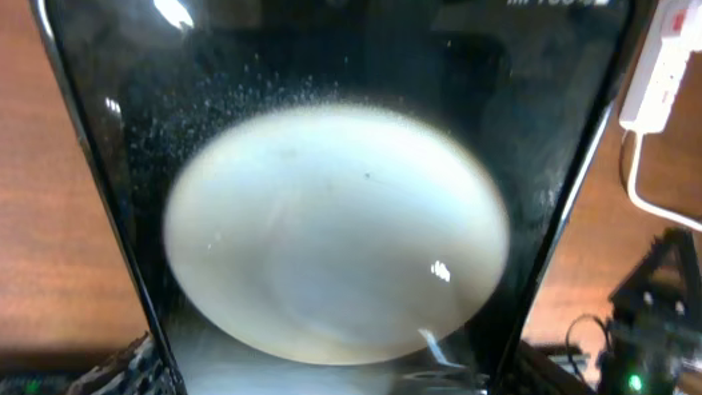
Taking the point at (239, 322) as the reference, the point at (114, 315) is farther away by 11.7 inches.
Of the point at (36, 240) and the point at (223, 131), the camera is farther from the point at (36, 240).
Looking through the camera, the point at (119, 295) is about 14.8 inches away.
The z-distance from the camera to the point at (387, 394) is 3.6 inches.
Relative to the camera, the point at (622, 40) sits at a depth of 2.2 inches.
